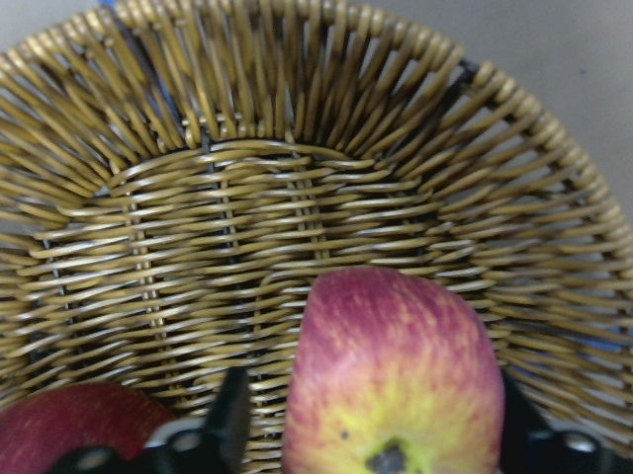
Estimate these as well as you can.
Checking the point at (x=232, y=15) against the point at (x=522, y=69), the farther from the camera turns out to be the point at (x=522, y=69).
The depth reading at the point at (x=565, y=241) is 5.4in.
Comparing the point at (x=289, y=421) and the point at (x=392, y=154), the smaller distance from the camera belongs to the point at (x=289, y=421).
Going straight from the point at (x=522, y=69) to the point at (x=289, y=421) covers 5.3in.
